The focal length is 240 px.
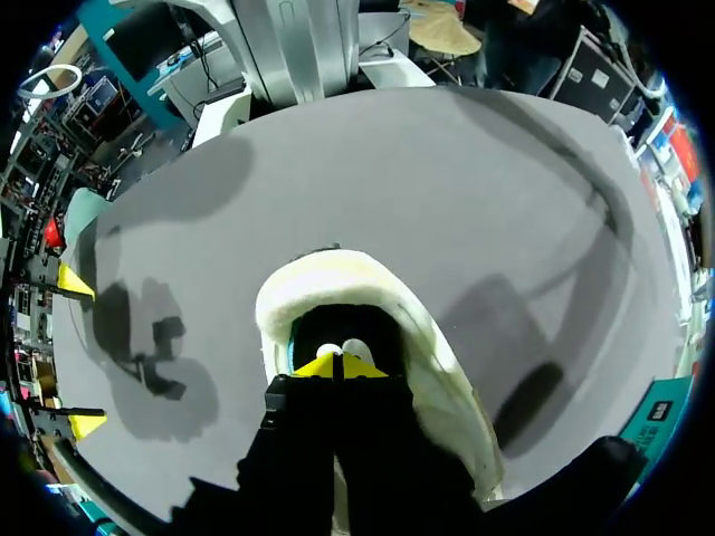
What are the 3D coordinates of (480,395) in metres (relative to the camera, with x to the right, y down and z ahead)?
(0.111, 0.108, 0.155)

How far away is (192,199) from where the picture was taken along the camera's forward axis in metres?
0.235

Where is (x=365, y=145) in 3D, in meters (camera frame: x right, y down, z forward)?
(0.018, -0.130, 0.230)

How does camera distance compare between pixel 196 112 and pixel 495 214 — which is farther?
pixel 196 112

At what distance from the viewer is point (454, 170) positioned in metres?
0.214

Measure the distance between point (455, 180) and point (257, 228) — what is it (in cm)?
20.1

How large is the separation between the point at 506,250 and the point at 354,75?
0.675m

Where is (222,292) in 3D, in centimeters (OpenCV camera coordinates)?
(-11.9, 2.3, 19.9)

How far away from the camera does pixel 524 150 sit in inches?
8.58

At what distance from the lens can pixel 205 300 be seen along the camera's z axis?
0.198 m

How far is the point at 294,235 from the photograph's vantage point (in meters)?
0.208

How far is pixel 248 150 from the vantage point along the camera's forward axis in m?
0.246

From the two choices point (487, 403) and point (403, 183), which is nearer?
point (487, 403)

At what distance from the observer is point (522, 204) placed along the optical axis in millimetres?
197

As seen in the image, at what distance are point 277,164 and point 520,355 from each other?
1.010ft

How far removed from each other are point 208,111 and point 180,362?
88.4cm

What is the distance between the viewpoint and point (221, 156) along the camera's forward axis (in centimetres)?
24.9

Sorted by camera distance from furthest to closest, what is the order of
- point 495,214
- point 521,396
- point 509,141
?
point 509,141, point 495,214, point 521,396

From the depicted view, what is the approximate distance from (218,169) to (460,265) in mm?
290

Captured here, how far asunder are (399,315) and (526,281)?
16.8 cm

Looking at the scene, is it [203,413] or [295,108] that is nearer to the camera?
[203,413]

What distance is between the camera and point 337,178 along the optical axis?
0.724 ft

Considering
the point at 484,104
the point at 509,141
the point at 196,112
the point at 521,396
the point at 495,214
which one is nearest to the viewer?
the point at 521,396
